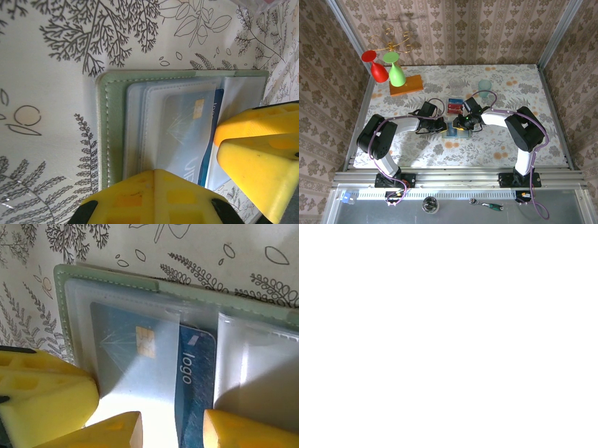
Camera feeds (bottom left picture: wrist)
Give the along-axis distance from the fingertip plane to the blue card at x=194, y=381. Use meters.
That'd be 0.010 meters.
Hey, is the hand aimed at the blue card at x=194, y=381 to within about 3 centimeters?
yes
